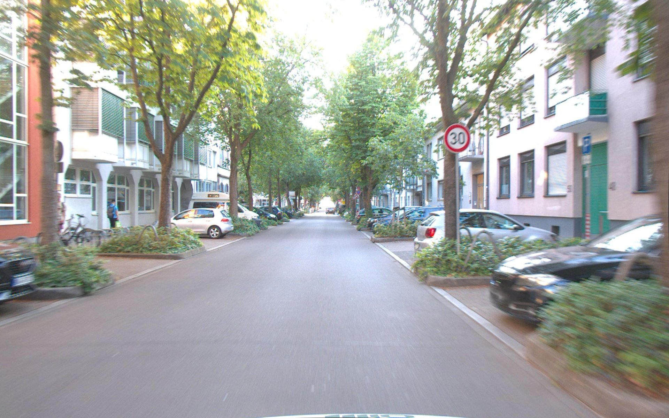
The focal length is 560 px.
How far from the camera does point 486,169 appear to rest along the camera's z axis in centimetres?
3119

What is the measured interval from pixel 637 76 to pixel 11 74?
2288 cm

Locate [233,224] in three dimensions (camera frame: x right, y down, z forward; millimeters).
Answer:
(-5620, 959, 29657)

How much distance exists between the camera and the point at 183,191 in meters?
46.4

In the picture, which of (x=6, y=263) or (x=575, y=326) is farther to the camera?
(x=6, y=263)

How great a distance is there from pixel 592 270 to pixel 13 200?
2300 cm

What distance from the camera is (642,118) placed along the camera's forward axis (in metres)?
15.7

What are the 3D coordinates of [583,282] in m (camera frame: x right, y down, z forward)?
(2.36, 0.71, 5.45)

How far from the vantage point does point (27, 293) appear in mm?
8574

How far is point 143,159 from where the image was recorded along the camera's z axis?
30.1 meters

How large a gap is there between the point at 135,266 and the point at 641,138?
14470 mm

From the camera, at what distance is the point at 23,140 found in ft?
75.1

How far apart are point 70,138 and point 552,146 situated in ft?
65.7

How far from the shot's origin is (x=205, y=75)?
67.4ft

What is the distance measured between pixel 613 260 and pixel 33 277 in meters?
8.25

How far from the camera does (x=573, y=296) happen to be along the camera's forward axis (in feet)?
18.0

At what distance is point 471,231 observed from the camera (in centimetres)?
1422

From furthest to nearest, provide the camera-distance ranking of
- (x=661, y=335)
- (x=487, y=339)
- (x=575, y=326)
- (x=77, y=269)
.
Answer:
(x=77, y=269) > (x=487, y=339) > (x=575, y=326) > (x=661, y=335)

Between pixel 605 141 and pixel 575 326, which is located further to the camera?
pixel 605 141

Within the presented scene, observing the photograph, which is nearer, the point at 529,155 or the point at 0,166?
the point at 0,166

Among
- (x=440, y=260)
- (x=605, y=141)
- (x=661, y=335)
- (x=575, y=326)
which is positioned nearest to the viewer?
(x=661, y=335)

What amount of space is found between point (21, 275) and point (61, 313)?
0.78 meters

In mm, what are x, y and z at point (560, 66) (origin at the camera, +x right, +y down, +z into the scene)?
(5551, -3329, 14153)
